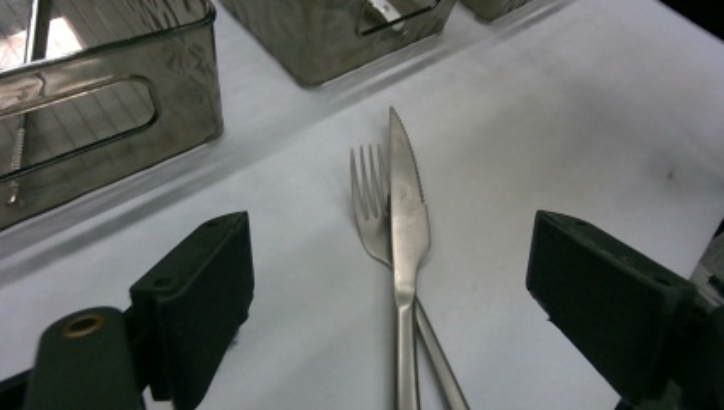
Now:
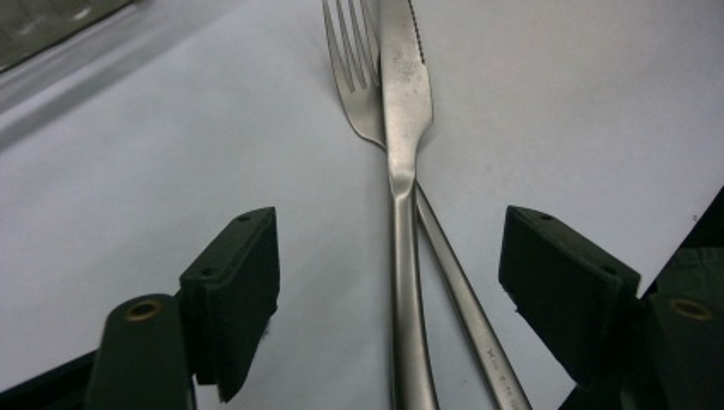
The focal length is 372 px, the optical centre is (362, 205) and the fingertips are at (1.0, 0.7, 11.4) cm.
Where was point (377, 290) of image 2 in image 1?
[380, 390]
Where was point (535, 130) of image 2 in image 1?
[511, 259]
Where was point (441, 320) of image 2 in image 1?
out of view
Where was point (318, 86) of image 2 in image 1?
[340, 214]
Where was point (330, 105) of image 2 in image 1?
[349, 229]
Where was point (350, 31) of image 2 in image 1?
[369, 175]
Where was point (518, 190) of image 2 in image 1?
[499, 307]
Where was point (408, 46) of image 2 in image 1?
[412, 189]
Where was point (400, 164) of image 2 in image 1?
[403, 281]
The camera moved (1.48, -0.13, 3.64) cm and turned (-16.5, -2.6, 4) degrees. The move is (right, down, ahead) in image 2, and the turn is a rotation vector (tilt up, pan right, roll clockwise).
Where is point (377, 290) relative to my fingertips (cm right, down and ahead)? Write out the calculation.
Match in image 1: (380, 390)
Lens distortion: small
Corrected for the turn = (380, 390) rotated by (16.5, 2.6, -4) degrees = (403, 269)
Parallax in x = 403 − 377 = 26 px
Pixels from centre = 403 − 362 = 41 px
Depth = (focal length × move right − pixels from centre × move ahead) ÷ parallax = (372 × 1.48 − 41 × 3.64) ÷ 26 = (550.56 − 149.24) ÷ 26 = 401.32 ÷ 26 = 15.4 cm
Right of the camera = (x − centre x) × depth ÷ focal length = (377 − 362) × 15.4 ÷ 372 = 0.6 cm
Down from the camera = (y − centre y) × depth ÷ focal length = (290 − 205) × 15.4 ÷ 372 = 3.5 cm
Offset = (right, down, depth) − fingertips = (0.6, 3.5, 15.4) − (1.0, 0.7, 11.4) = (-0.4, 2.8, 4.0) cm
If I closed now, would that point be between the fingertips? no
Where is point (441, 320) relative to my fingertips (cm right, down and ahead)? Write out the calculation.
Match in image 1: out of view, so can't triangulate
Depth by eye ≈ 14.8 cm
Right of the camera = (x − centre x) × depth ÷ focal length = (441 − 362) × 14.8 ÷ 372 = 3.1 cm
Down from the camera = (y − centre y) × depth ÷ focal length = (320 − 205) × 14.8 ÷ 372 = 4.6 cm
Offset = (right, down, depth) − fingertips = (3.1, 4.6, 14.8) − (1.0, 0.7, 11.4) = (2.1, 3.9, 3.4) cm
If I closed now, would that point be between the fingertips? no
